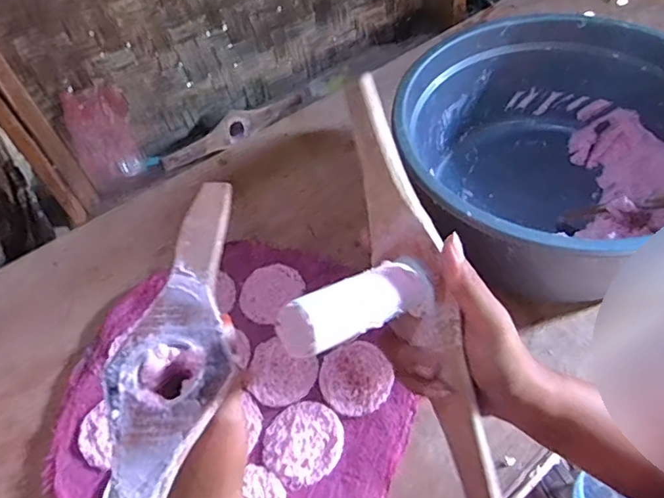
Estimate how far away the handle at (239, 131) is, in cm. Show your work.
Edges: (162, 167), (299, 93)
Real span ≈ 28.6 cm
Span in the image = √((299 - 162)² + (167 - 93)²) = 156 px
Focal length ≈ 530 px
Distance = focal length × real span / span in the image = 530 × 28.6 / 156 = 97.2 cm
